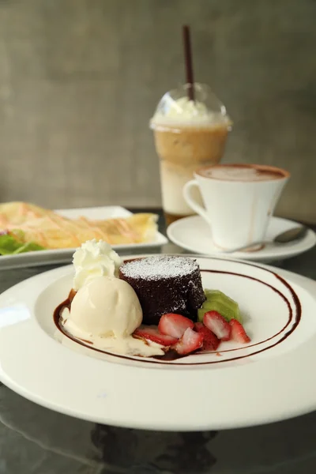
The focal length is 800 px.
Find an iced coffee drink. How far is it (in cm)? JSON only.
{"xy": [186, 142], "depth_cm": 91.8}
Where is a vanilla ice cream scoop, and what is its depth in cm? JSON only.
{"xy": [104, 309], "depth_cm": 62.7}
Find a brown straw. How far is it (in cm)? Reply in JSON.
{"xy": [188, 62], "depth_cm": 94.3}
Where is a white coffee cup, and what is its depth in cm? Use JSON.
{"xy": [237, 201], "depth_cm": 80.9}
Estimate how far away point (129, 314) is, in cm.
63.3
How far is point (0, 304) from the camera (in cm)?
63.4
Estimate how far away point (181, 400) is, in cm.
52.7
